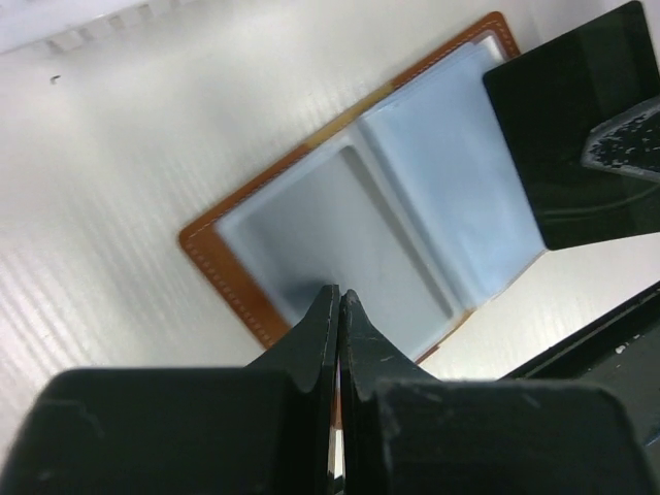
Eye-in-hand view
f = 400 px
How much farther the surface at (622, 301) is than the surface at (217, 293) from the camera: 6.3 centimetres.
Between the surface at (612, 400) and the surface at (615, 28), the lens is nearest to the surface at (612, 400).
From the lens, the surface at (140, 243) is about 13.9 centimetres away.
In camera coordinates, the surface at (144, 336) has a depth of 14.4 centimetres.
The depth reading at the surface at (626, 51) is 13.7 centimetres.
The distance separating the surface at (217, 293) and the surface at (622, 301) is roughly 20.7 centimetres.
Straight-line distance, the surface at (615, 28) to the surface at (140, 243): 17.9 centimetres.
